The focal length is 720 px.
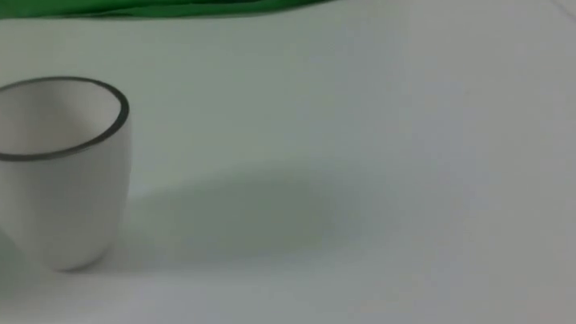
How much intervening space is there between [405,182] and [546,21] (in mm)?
265

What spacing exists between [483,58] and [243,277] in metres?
0.29

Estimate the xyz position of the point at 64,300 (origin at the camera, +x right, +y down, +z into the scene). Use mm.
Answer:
(-107, 66, 337)

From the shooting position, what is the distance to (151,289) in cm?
34.5

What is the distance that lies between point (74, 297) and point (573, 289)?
0.23m

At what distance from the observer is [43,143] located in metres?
0.36

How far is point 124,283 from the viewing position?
0.35 metres

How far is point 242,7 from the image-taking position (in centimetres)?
63.5

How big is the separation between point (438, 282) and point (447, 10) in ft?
1.12

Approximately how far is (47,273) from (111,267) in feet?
0.10

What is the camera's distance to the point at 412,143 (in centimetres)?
45.8

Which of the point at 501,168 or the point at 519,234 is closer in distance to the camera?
the point at 519,234

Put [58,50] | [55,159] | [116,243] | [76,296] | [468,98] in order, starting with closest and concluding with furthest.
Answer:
[55,159]
[76,296]
[116,243]
[468,98]
[58,50]

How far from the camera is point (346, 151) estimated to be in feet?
1.48

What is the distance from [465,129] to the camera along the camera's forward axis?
47.2cm

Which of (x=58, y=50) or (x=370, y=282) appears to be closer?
(x=370, y=282)

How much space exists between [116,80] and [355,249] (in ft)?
0.82

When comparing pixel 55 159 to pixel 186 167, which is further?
pixel 186 167

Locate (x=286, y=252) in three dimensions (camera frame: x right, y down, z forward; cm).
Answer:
(-0.1, 4.6, 36.9)

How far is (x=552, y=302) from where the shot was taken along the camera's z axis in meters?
0.34

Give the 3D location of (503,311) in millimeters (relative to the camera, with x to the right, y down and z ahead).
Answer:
(98, 68, 335)

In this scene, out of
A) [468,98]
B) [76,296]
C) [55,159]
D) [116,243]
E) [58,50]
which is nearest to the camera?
[55,159]

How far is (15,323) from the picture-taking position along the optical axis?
32.4 cm
